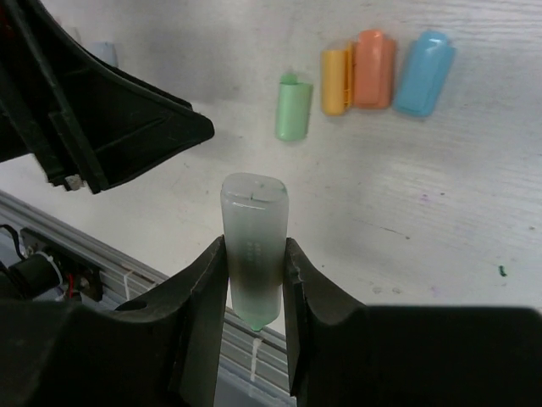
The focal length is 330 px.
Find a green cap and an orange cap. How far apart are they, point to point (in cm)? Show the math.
Green cap: pixel (294, 93), depth ≈ 22.4 cm
Orange cap: pixel (375, 48), depth ≈ 19.0 cm
Offset in the image plane ≈ 4.7 cm
Depth offset = 22.4 - 19.0 = 3.4 cm
Distance = sqrt(offset in the image plane^2 + depth offset^2) = sqrt(4.7^2 + 3.4^2) = 5.8 cm
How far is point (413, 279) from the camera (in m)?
0.25
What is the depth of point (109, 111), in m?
0.18
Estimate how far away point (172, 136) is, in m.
0.21
